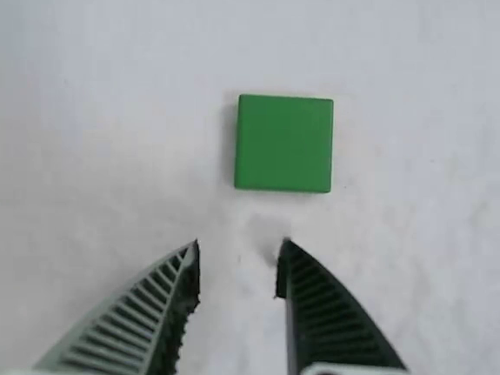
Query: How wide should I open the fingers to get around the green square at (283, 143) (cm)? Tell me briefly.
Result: Looks like 3.4 cm.
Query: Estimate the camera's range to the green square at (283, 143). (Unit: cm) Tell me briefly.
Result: Maybe 14.2 cm.
